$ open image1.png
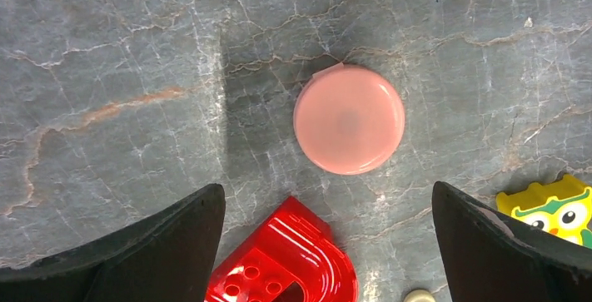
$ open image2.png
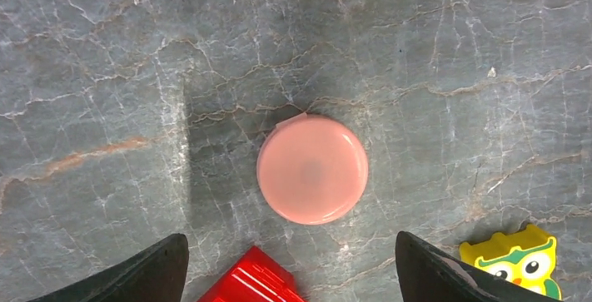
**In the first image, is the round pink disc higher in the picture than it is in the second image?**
yes

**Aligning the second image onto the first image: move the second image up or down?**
up

